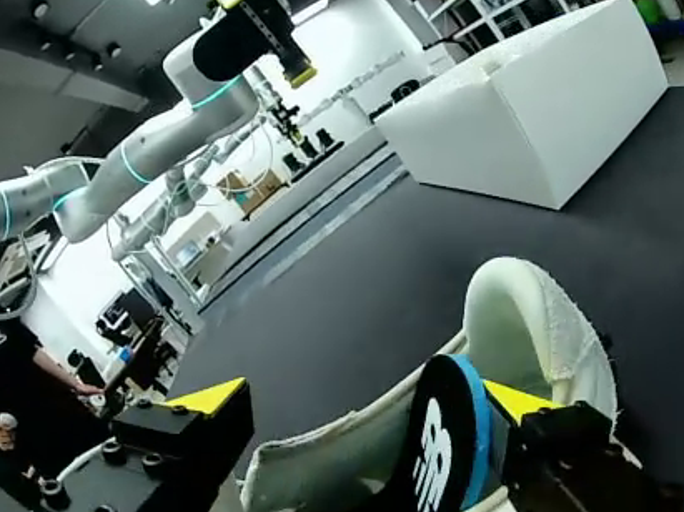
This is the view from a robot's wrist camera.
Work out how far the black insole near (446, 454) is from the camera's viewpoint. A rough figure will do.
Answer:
around 4 in
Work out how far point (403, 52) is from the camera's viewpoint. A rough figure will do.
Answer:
around 140 in
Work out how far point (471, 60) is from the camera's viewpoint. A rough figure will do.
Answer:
around 23 in
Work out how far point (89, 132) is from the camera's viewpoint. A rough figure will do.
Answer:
around 150 in
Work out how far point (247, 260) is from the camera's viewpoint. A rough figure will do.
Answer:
around 50 in
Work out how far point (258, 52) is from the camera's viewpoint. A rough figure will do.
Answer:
around 13 in
